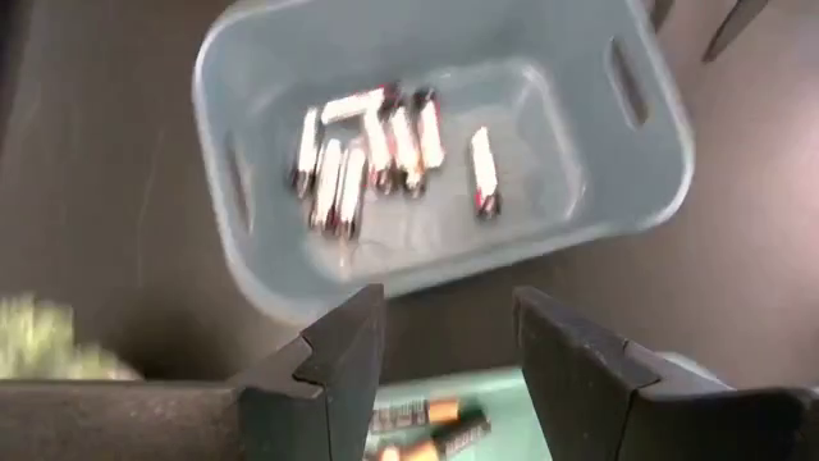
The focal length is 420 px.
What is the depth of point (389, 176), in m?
0.238
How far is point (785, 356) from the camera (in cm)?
24.6
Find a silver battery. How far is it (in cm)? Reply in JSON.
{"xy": [488, 192], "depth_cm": 23.8}
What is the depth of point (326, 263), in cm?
23.4
